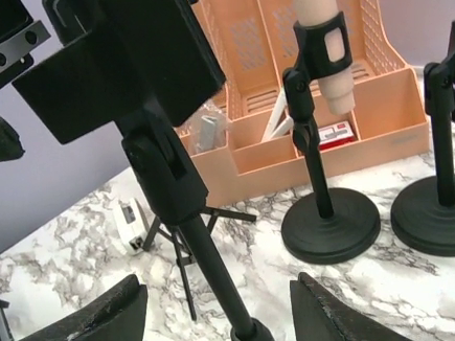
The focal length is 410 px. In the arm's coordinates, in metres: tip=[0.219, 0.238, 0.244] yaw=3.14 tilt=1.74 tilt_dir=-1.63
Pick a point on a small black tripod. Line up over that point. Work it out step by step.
Small black tripod: pixel (214, 212)
Spot straight below the gripper: below the image
Gap right in the image ≈ -0.070 m
Gap up in the image ≈ 0.287 m
Image right, in the arm's axes = (cos(yaw), sin(yaw)) = (cos(3.14), sin(3.14)) = (-1.000, 0.002)
Image up, in the arm's axes = (-sin(yaw), cos(yaw)) = (-0.002, -1.000)
Move = gap right × image right + gap up × image up = -0.070 × (-1.000, 0.002) + 0.287 × (-0.002, -1.000) = (0.069, -0.287) m
New position = tip + move = (0.219, 0.238) + (0.069, -0.287) = (0.288, -0.049) m
Distance to move = √(0.069² + (-0.287)²) = 0.295 m
Already lined up (within 0.02 m)? 0.295 ≥ 0.02, so no
